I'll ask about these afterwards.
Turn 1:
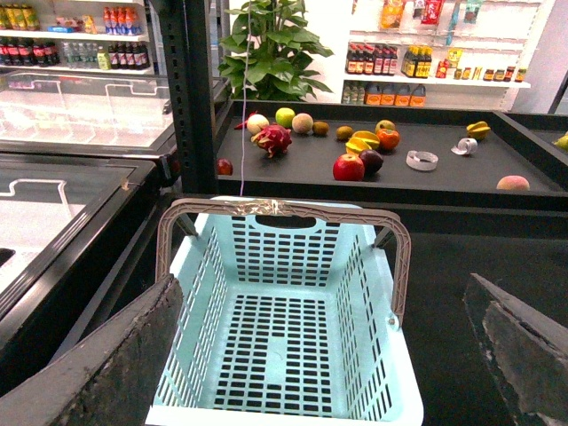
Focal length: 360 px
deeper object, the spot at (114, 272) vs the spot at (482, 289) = The spot at (114, 272).
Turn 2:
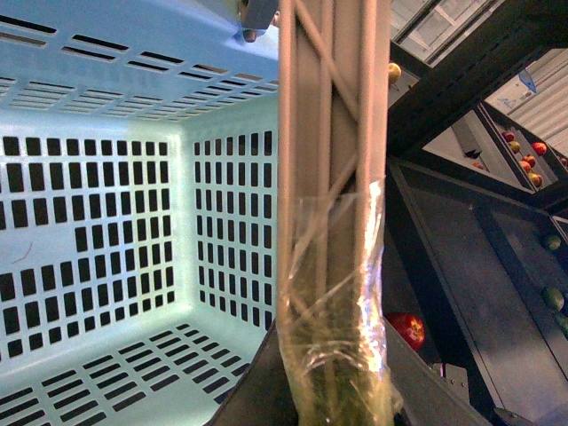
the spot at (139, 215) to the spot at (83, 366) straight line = 133 mm.
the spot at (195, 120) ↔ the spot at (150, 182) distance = 72 mm.
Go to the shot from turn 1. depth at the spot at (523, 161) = 1325 mm.
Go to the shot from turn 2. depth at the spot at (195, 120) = 314 mm.
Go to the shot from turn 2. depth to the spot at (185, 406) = 257 mm.
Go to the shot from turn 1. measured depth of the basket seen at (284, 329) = 644 mm.
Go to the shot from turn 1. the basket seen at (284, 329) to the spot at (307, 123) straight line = 996 mm.
